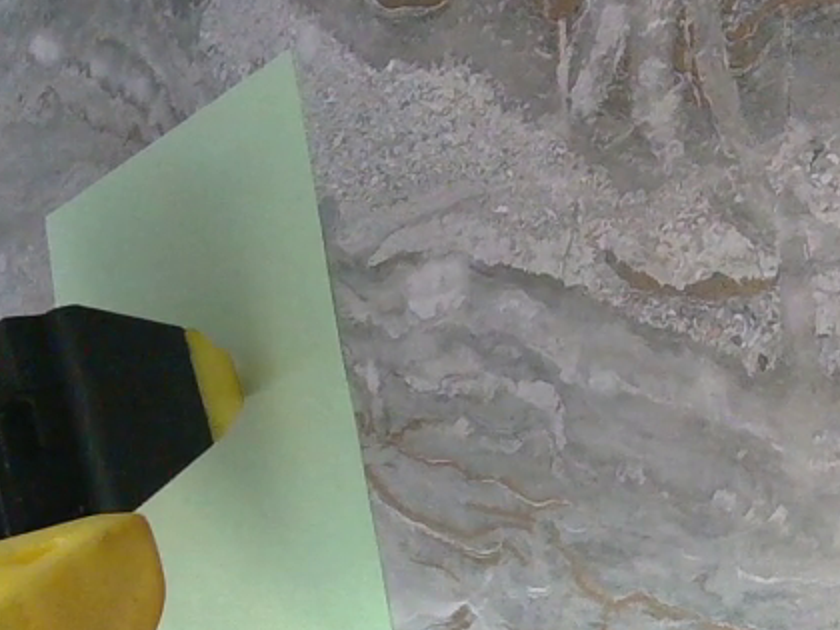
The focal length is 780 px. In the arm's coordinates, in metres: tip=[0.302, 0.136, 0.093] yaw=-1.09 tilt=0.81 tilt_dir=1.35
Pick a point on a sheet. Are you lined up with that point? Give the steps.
Sheet: pixel (263, 353)
Spot straight below the gripper: (787, 441)
Error right in the picture: about -0.176 m
Error up in the picture: about 0.012 m
Picture right, in the arm's axes = (cos(yaw), sin(yaw)) = (cos(-1.09), sin(-1.09)) = (0.462, -0.887)
Picture up, in the arm's axes = (-sin(yaw), cos(yaw)) = (0.887, 0.462)
Move = error right * picture right + error up * picture up = -0.176 * (0.462, -0.887) + 0.012 * (0.887, 0.462) = (-0.071, 0.162) m
Goal = tip + move = (0.302, 0.136) + (-0.071, 0.162) = (0.231, 0.298) m
Length of the move = sqrt((-0.071)^2 + 0.162^2) = 0.177 m
Lined up (within 0.02 m)? 0.177 >= 0.02, so no
